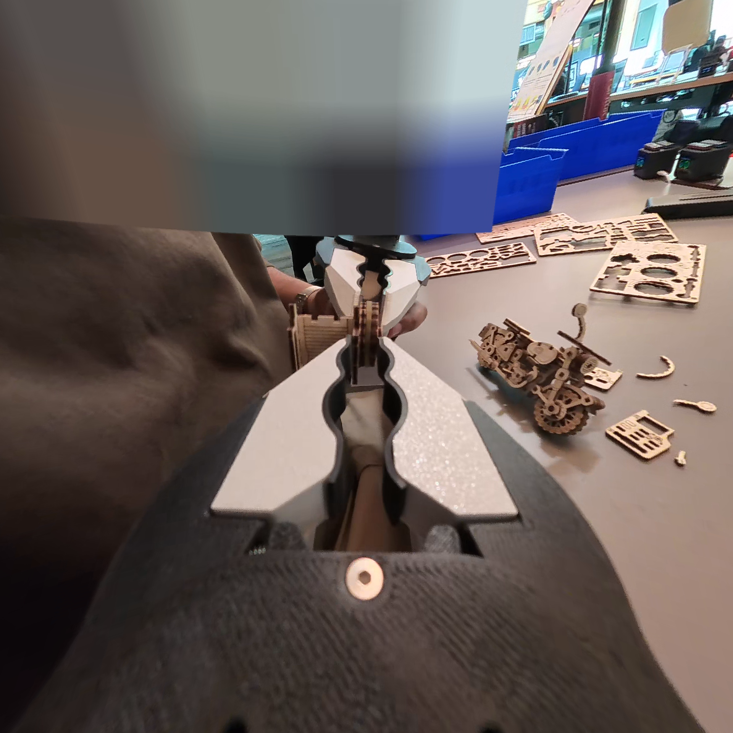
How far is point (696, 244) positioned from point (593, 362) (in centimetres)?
35.0

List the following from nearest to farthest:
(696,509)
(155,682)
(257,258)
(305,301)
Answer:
1. (155,682)
2. (696,509)
3. (257,258)
4. (305,301)

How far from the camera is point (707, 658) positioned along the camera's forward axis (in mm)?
129

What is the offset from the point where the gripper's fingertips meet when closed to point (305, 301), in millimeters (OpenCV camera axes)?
(-67, -57, 184)

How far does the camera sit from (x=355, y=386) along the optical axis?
449mm

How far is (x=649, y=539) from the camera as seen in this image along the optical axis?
166mm

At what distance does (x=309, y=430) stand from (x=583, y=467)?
207 millimetres

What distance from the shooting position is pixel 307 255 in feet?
4.589

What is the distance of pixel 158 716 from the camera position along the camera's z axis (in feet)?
0.123

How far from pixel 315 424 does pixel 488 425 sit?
48 millimetres

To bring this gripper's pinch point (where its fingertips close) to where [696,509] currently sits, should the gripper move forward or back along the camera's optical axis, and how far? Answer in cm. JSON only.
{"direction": "forward", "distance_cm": 2.0}

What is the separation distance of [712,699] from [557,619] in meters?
0.161

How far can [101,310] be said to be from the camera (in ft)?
0.471

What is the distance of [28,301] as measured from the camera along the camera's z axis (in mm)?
121

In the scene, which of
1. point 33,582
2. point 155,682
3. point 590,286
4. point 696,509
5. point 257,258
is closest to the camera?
point 155,682

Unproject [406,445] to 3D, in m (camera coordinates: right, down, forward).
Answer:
(0.010, 0.020, 0.079)

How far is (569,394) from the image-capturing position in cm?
21.8

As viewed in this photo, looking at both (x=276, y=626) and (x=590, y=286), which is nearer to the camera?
(x=276, y=626)

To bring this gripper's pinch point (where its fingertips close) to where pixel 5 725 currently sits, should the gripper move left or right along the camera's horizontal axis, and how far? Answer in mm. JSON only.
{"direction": "left", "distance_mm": 122}

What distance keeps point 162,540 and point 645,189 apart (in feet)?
2.936

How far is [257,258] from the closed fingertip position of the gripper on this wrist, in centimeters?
20.7

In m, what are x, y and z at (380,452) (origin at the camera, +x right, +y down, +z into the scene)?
(0.014, 0.089, 0.320)

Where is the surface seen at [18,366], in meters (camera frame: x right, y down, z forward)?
(-0.129, 0.000, 0.114)

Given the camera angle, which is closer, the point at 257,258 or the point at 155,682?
the point at 155,682

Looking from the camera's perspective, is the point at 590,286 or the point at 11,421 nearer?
the point at 11,421

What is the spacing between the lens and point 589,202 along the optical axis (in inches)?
24.63

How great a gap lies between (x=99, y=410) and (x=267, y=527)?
11.6cm
